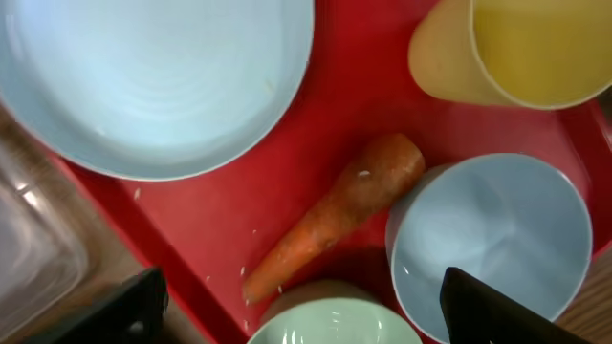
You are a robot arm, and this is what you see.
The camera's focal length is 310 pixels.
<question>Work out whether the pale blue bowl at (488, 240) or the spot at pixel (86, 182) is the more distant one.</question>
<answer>The pale blue bowl at (488, 240).</answer>
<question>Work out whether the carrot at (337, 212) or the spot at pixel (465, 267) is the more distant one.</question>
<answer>The spot at pixel (465, 267).</answer>
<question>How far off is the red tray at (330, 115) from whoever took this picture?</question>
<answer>202 mm.</answer>
